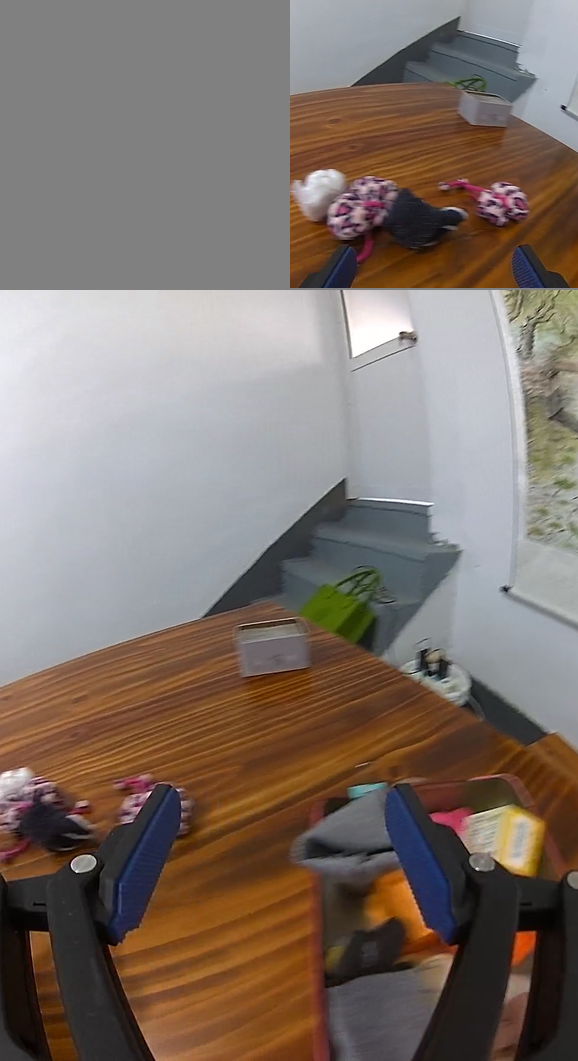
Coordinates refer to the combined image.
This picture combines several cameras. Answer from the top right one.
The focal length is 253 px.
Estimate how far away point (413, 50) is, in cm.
187.3
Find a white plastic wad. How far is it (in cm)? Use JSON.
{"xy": [318, 192], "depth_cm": 24.3}
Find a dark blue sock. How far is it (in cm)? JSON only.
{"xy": [420, 222], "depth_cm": 22.9}
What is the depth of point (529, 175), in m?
0.418
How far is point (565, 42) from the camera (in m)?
1.208
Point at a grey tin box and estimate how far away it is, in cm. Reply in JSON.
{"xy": [485, 110], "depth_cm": 54.3}
